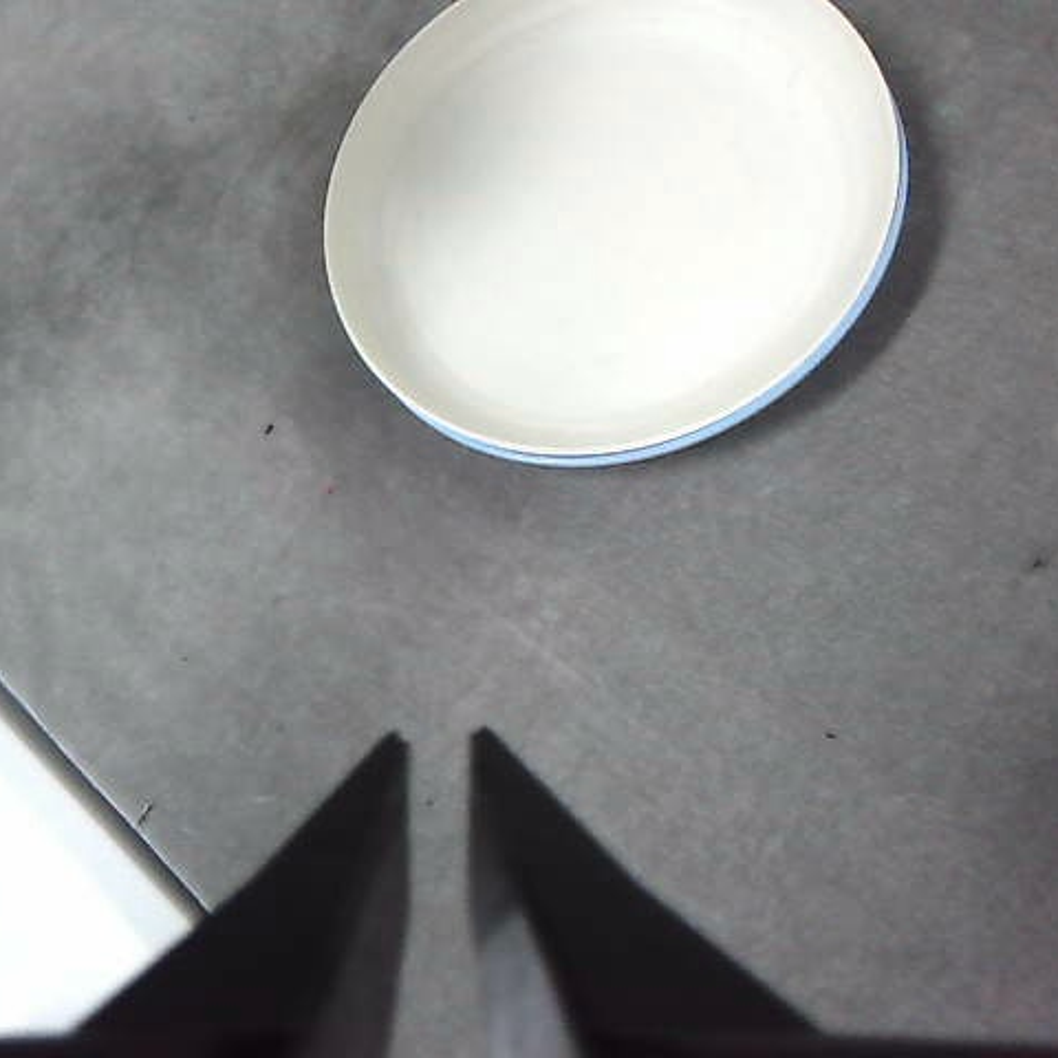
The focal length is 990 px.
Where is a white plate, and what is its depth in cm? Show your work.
Location: (620, 217)
Edge pixels: (322, 233), (898, 233)
Span in the image = 898 - 322 = 576 px
Actual span: about 20.5 cm
Depth = focal length * actual span / span in the image = 990 * 20.5 / 576 = 35.2 cm
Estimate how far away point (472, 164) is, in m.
0.407
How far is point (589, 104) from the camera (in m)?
0.396
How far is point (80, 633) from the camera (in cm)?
41.4
